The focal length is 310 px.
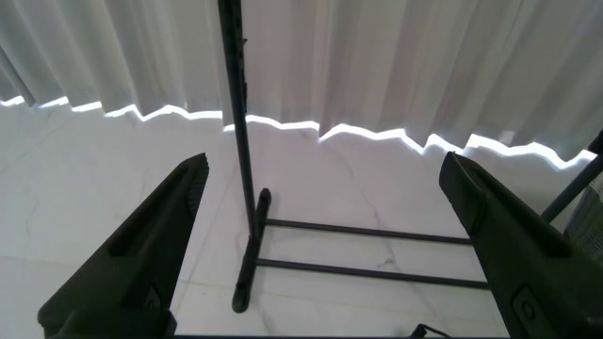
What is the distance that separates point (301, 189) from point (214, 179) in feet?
1.058

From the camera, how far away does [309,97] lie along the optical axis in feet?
4.398

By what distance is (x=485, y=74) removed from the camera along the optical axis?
3.742ft

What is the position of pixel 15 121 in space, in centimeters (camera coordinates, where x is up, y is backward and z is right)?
(22.1, -135.6, -126.8)

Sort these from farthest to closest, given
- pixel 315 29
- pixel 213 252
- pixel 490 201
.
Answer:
pixel 315 29 > pixel 213 252 > pixel 490 201

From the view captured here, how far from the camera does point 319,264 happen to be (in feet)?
2.945

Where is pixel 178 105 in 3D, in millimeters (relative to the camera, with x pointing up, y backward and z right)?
(306, -1452, -575)

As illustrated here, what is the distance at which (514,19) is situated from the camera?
1.010m

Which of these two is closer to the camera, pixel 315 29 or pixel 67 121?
pixel 315 29

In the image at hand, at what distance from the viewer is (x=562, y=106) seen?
4.086 feet

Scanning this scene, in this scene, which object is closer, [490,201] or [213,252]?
[490,201]

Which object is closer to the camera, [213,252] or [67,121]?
[213,252]

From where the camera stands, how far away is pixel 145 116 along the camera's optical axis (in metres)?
1.419

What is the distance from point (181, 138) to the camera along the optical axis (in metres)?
1.308

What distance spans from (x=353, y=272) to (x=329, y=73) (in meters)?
0.755

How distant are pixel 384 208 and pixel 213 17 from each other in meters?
0.908

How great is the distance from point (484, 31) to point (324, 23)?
0.561 meters

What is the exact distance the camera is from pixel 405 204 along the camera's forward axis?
108.1 cm

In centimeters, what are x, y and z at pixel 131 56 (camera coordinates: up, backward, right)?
(47.0, -125.0, -69.1)

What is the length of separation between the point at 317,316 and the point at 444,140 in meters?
0.981

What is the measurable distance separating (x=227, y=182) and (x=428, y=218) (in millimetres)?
716

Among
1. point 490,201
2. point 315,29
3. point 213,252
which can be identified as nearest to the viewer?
point 490,201

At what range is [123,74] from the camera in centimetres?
134.2
